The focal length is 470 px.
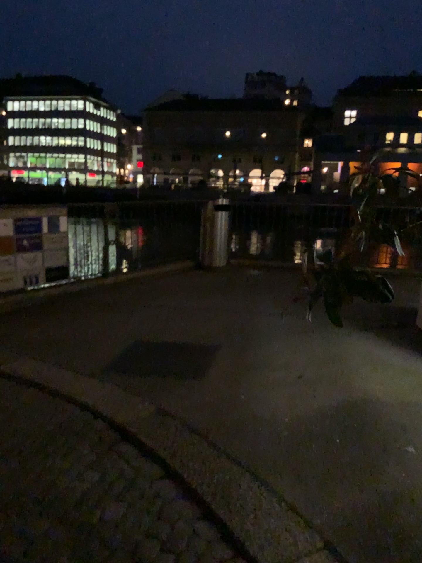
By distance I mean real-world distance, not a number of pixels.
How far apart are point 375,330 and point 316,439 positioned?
2.19 m

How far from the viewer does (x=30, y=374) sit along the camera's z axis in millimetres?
3586

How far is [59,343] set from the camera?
4250mm

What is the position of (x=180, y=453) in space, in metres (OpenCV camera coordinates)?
(-0.16, 0.96, 2.53)

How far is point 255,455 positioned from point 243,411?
0.51 meters

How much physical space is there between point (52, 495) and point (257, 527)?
947 mm

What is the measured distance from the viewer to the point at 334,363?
375 cm

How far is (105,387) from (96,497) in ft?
4.06

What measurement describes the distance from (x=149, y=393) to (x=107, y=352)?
3.06ft

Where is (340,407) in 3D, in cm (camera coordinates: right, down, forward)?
(84, 85, 301)

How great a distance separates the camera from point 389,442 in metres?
2.57

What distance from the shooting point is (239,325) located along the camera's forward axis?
15.8ft

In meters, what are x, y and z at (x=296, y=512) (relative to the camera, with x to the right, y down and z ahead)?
(0.38, 1.03, 2.04)

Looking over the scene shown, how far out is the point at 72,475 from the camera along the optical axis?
7.62 ft

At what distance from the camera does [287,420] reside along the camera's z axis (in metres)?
2.86

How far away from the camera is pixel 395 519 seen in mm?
1981

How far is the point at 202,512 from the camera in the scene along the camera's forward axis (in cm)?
207
